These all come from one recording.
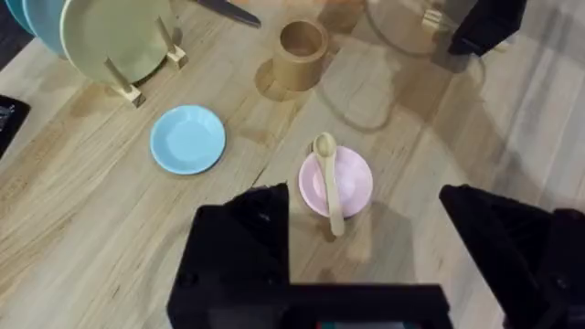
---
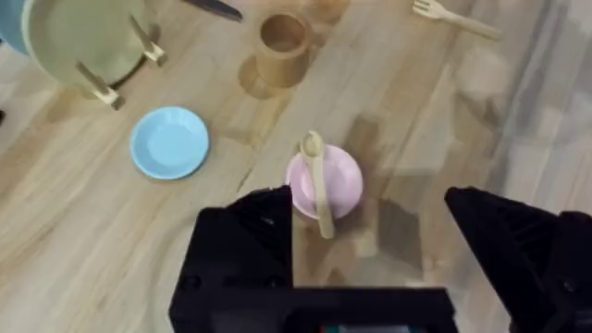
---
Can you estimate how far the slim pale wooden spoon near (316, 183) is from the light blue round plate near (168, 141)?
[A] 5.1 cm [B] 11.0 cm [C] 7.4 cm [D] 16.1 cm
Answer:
[D] 16.1 cm
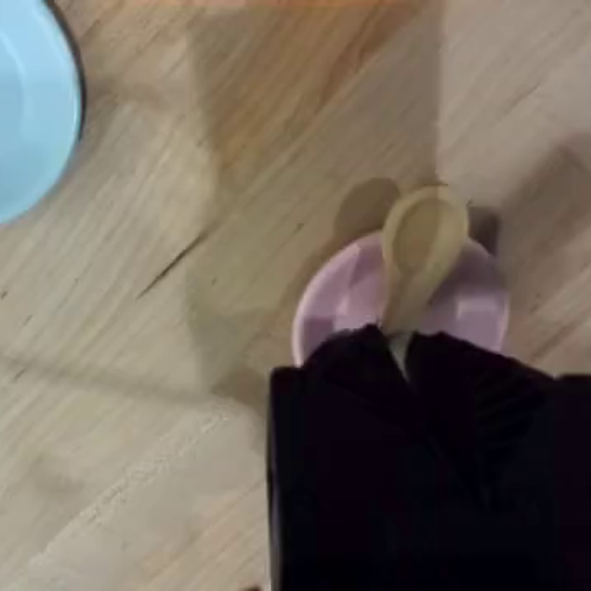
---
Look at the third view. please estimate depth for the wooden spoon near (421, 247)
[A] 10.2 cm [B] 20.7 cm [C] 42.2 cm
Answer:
[B] 20.7 cm
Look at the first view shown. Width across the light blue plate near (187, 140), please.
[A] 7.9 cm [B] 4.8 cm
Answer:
[A] 7.9 cm
